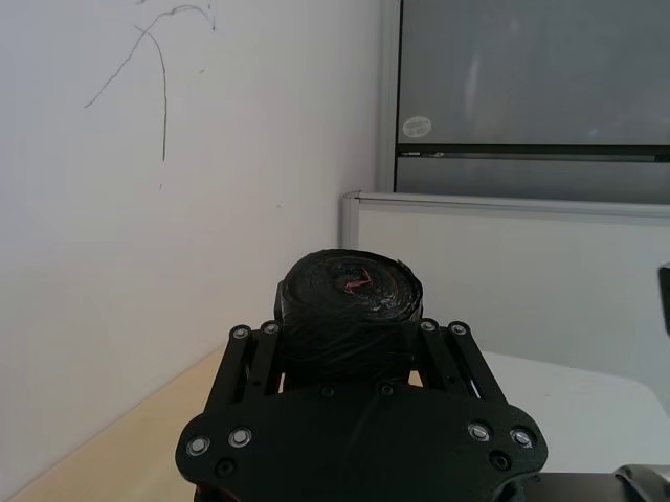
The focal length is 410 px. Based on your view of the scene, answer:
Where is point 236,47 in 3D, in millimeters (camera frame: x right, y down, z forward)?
(-110, -216, 449)

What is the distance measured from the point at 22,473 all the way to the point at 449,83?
0.982m

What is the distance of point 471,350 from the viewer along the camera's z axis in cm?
14.6

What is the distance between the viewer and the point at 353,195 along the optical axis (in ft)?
2.767

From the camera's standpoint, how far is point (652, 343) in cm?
71.4

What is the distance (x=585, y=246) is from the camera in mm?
715

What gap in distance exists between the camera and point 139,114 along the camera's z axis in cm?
34.4

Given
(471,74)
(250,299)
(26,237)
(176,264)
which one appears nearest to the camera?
(26,237)

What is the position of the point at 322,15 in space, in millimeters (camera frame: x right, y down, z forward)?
(-21, -355, 634)

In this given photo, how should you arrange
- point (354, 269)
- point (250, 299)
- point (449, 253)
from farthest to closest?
point (449, 253), point (250, 299), point (354, 269)

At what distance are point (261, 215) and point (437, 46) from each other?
0.662 meters

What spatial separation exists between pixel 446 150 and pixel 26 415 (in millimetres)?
916

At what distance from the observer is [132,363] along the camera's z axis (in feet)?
1.276

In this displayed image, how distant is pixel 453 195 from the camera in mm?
1013

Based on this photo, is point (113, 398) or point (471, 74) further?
point (471, 74)

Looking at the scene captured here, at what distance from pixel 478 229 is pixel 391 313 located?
0.681 meters

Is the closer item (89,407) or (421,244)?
(89,407)

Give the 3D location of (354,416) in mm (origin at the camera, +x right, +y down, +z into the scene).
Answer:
(5, 45, 109)

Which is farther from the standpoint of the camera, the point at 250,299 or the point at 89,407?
the point at 250,299

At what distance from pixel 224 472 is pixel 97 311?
0.297 metres

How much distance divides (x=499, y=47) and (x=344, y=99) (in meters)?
0.403

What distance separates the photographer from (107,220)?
13.02 inches

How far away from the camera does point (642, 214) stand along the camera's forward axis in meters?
0.667
